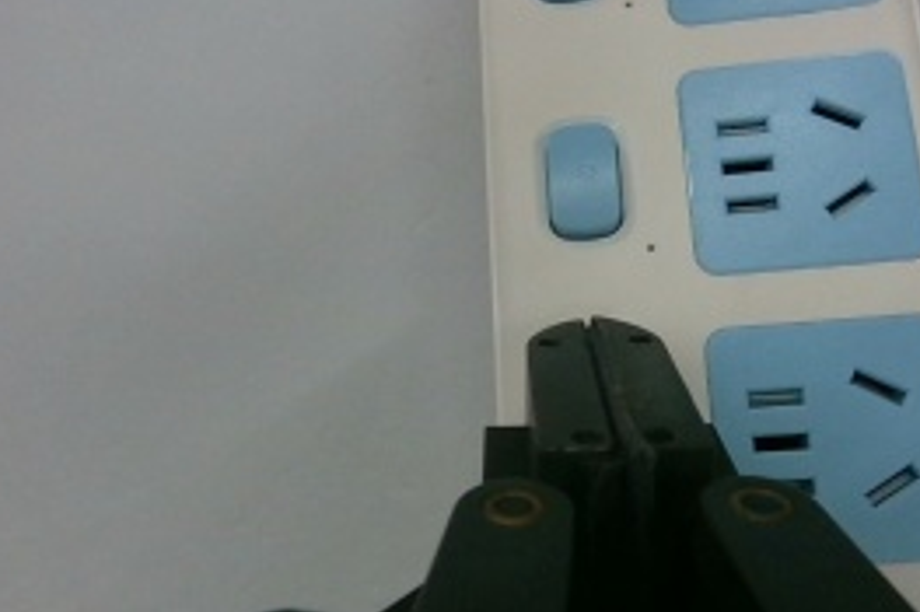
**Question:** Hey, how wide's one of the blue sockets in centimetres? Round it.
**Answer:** 3 cm

